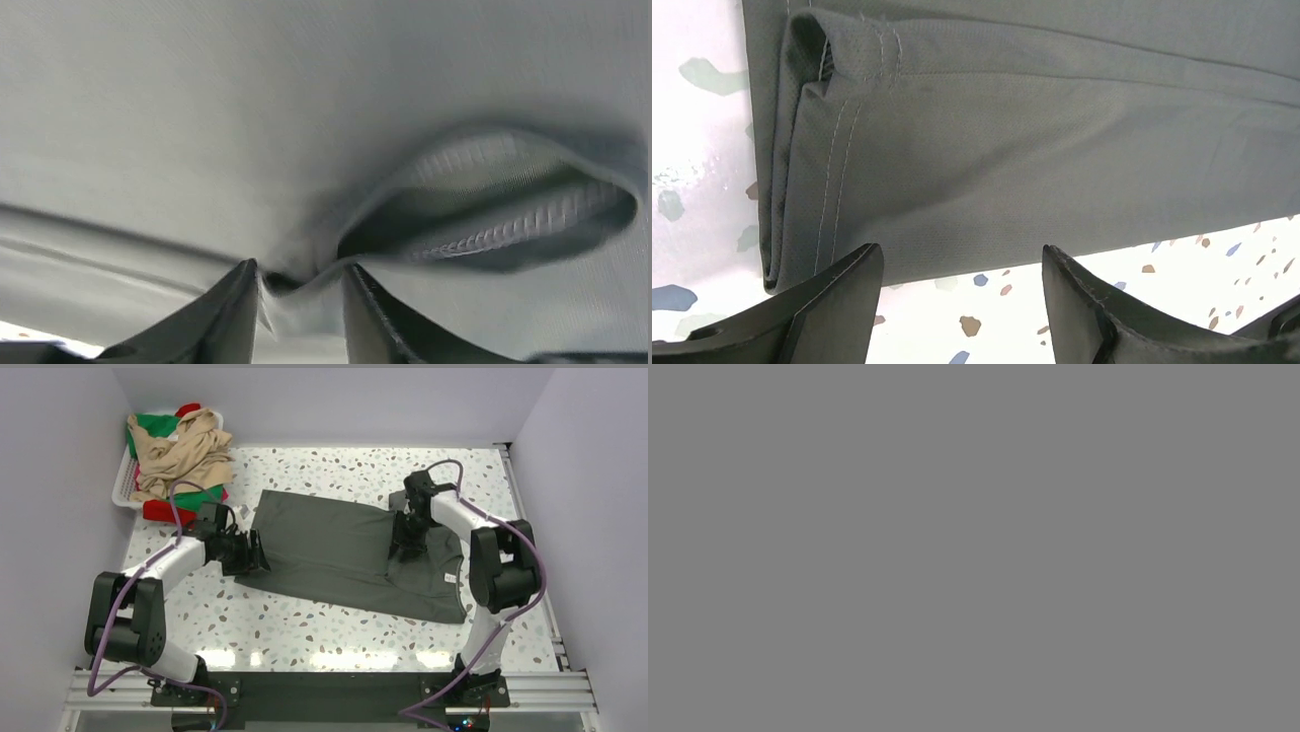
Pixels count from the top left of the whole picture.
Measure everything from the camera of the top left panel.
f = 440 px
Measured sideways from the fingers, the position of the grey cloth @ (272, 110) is 0.3 in to the left.
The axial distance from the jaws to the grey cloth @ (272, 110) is 1.3 in.
